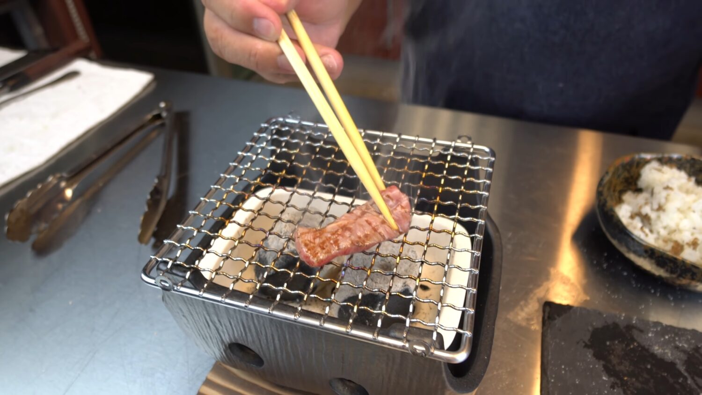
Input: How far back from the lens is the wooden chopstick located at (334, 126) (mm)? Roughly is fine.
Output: Approximately 257mm.
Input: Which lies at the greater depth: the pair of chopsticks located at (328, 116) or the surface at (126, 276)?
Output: The surface at (126, 276) is the more distant one.
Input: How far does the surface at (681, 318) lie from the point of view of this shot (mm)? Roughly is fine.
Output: The depth is 307mm.
